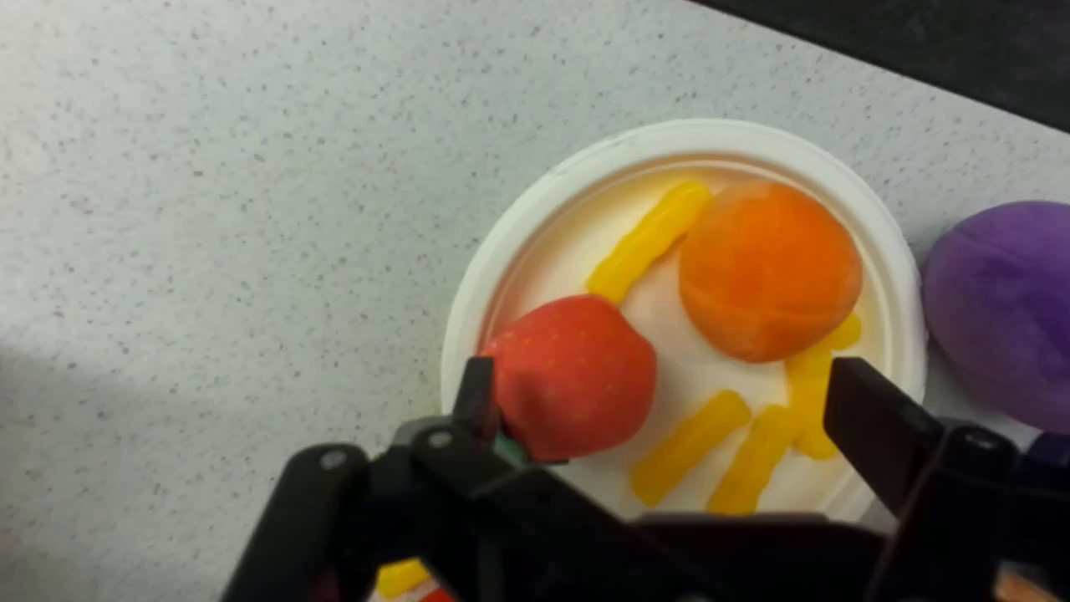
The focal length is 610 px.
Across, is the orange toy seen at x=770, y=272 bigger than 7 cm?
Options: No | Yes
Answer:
No
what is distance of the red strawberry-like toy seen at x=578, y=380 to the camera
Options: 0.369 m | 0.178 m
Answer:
0.178 m
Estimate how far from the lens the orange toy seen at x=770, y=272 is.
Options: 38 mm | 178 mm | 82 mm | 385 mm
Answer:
178 mm
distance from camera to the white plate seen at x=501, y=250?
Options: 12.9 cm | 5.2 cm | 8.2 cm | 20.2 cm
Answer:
20.2 cm
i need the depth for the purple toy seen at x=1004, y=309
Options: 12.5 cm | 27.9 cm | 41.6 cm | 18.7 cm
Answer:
18.7 cm
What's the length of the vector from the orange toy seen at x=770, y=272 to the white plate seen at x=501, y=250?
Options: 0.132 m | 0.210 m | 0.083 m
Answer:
0.083 m
